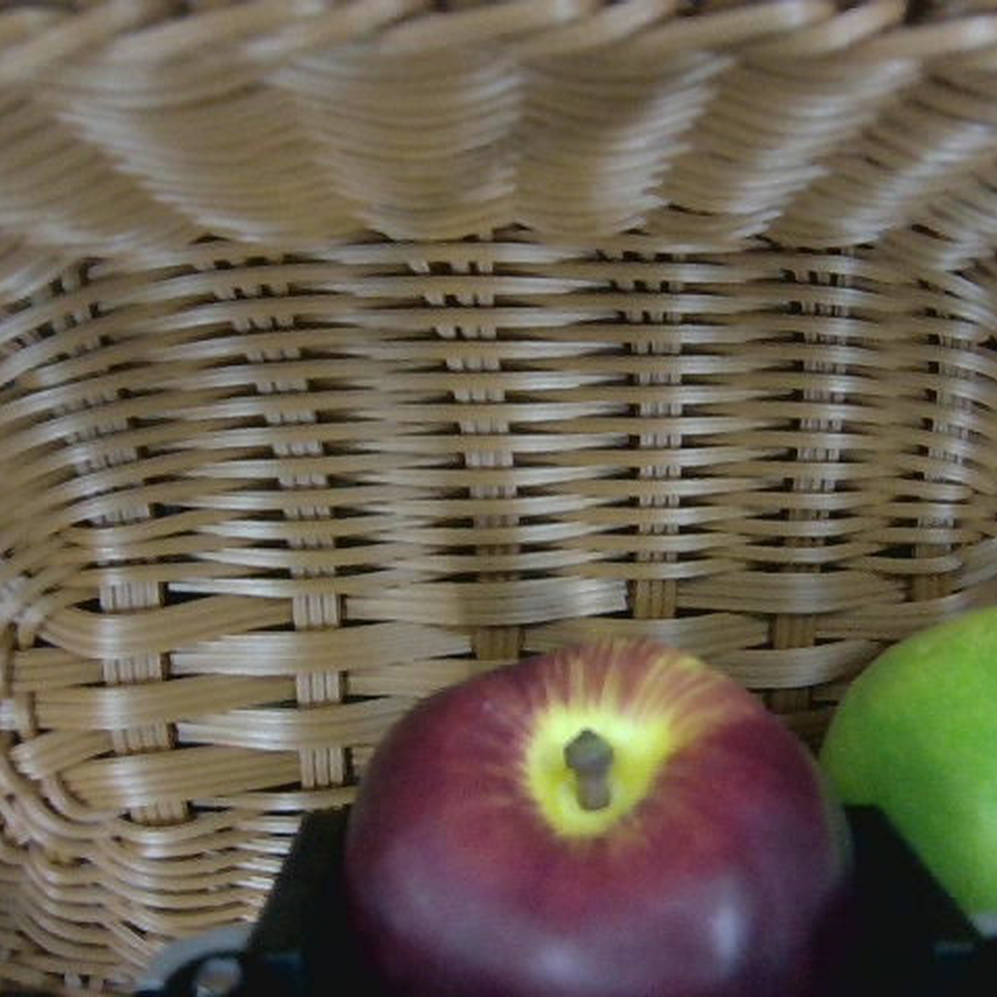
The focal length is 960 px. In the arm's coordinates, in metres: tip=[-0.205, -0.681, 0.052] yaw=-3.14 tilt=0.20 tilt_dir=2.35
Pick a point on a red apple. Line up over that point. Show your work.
Red apple: at (588, 821)
Spot straight below the gripper: (549, 737)
Gap right in the image ≈ -0.006 m (measured parallel to the ground, though from here the point appears right of the landing spot)
Gap up in the image ≈ 0.024 m (measured parallel to the ground, though from here the point appears below the landing spot)
Image right, in the arm's axes = (cos(yaw), sin(yaw)) = (cos(-3.14), sin(-3.14)) = (-1.000, -0.002)
Image up, in the arm's axes = (-sin(yaw), cos(yaw)) = (0.002, -1.000)
Move = gap right × image right + gap up × image up = -0.006 × (-1.000, -0.002) + 0.024 × (0.002, -1.000) = (0.006, -0.024) m
New position = tip + move = (-0.205, -0.681) + (0.006, -0.024) = (-0.199, -0.705) m
Length of the move = √(0.006² + (-0.024)²) = 0.025 m
Lined up before moving (within 0.02 m)? 0.025 ≥ 0.02, so no
